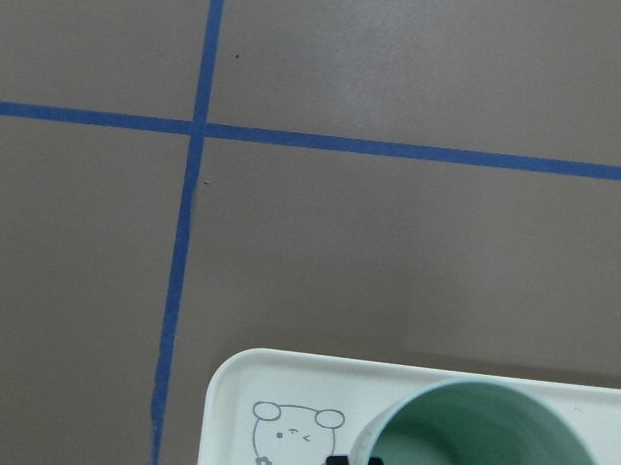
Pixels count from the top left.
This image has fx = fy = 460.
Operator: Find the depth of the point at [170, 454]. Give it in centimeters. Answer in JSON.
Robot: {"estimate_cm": 30.3}
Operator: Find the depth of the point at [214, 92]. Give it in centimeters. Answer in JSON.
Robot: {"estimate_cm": 33.3}
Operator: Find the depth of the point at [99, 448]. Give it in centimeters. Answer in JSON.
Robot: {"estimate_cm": 30.3}
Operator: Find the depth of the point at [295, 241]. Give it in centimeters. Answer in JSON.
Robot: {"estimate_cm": 32.1}
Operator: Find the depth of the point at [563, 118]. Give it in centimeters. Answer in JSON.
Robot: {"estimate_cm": 33.2}
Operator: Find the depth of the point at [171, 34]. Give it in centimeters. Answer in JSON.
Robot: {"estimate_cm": 33.8}
